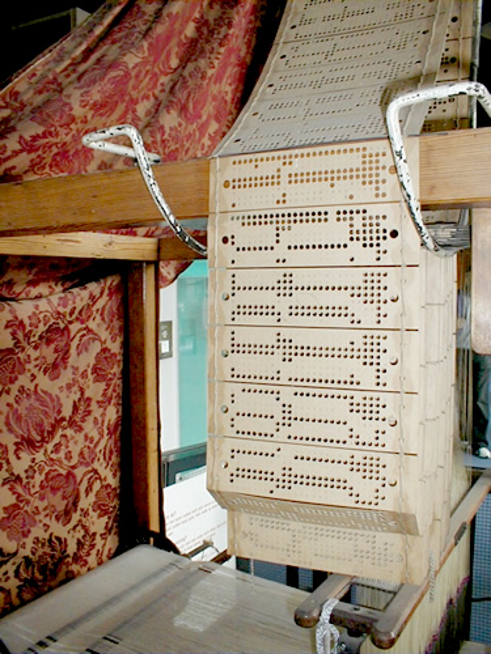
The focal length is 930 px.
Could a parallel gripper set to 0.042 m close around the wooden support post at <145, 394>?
no
